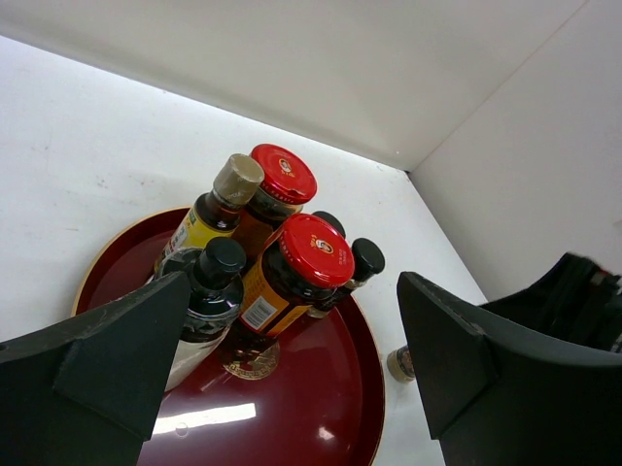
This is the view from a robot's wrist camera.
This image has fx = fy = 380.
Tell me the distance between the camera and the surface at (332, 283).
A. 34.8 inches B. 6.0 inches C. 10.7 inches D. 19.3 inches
C. 10.7 inches
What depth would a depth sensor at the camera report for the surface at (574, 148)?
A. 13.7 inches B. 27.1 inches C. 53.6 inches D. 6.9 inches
B. 27.1 inches
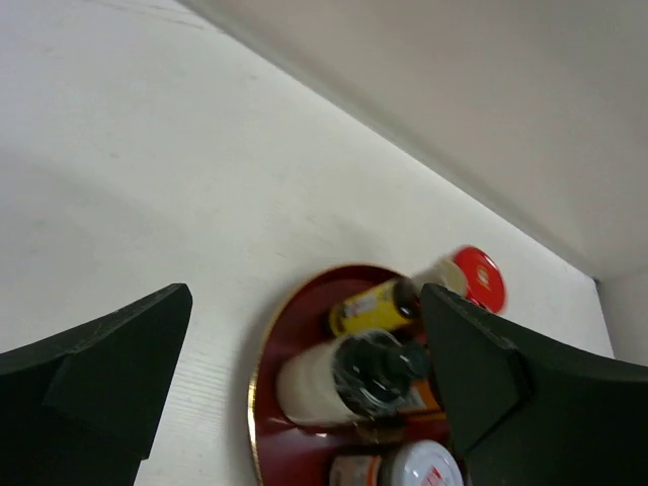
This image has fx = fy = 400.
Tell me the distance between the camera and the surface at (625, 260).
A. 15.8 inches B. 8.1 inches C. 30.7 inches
C. 30.7 inches
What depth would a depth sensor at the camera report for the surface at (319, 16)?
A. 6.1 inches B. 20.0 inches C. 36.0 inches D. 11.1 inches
B. 20.0 inches
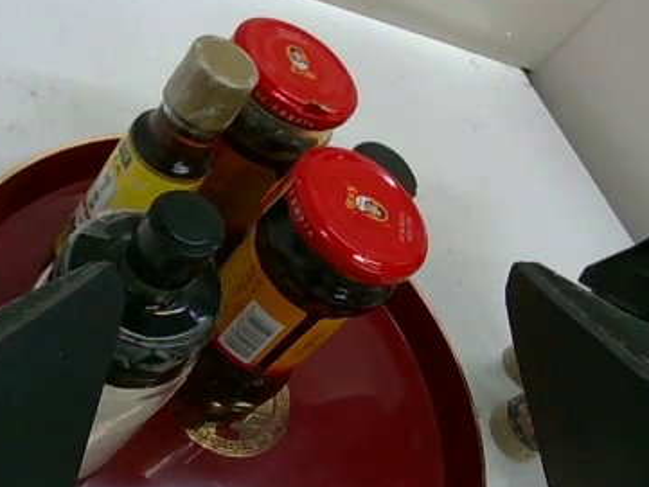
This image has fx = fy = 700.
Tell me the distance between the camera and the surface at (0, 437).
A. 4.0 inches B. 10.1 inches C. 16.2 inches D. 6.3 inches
A. 4.0 inches
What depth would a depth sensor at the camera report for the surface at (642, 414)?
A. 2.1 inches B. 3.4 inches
B. 3.4 inches
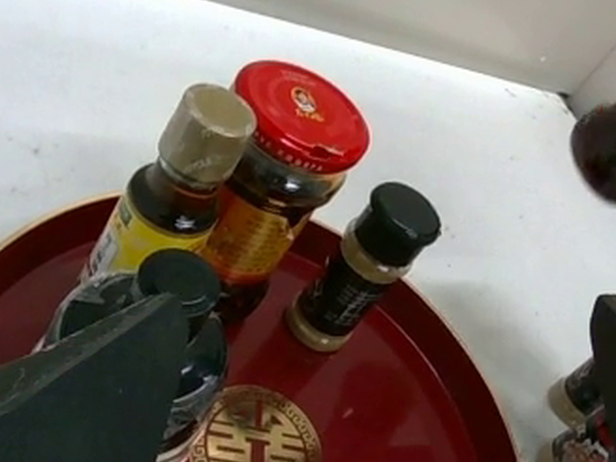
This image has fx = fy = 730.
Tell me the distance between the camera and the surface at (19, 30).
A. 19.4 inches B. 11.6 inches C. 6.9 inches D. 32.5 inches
A. 19.4 inches
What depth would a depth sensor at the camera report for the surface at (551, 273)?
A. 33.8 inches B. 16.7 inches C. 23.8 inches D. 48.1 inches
C. 23.8 inches
